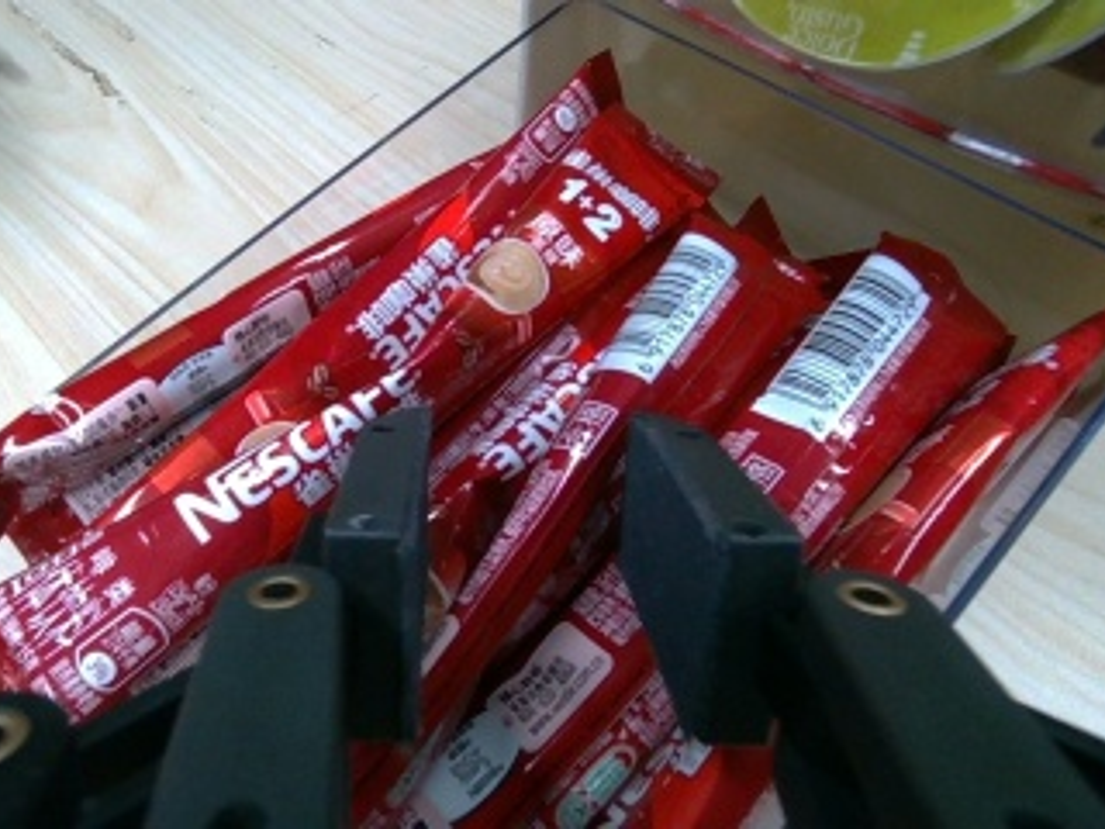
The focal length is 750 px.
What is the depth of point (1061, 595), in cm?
17.2
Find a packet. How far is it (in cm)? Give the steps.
Position in the image: (906, 340)
Endpoints: (807, 337), (912, 438)
Size in pixels = √((912 − 807)² + (438 − 337)²) = 146 px
Real size ≈ 2.1 cm
Distance from the camera = focal length × real size ÷ size in pixels = 750 × 2.1 ÷ 146 = 10.8 cm
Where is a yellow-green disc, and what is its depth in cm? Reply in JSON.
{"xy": [927, 43], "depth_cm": 9.8}
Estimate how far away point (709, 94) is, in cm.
13.7
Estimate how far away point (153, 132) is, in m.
0.269
